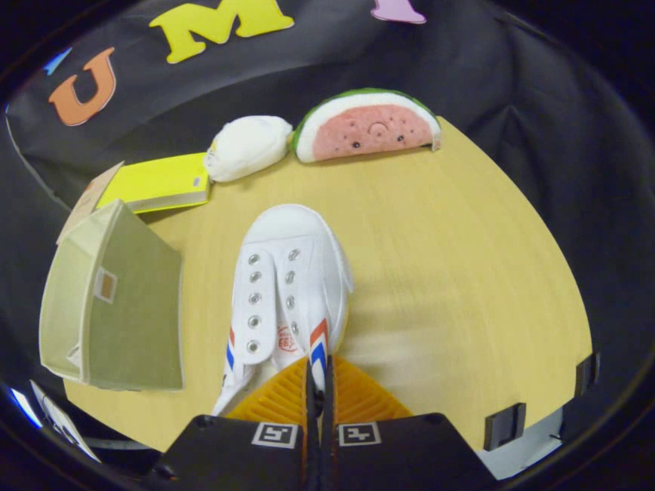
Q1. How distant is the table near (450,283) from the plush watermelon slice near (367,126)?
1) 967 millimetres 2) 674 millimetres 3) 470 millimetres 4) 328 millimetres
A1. 4) 328 millimetres

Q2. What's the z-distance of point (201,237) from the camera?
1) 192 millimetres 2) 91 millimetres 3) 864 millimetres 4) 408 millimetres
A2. 4) 408 millimetres

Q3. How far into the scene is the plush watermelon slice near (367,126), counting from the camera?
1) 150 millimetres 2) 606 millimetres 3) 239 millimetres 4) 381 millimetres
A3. 4) 381 millimetres

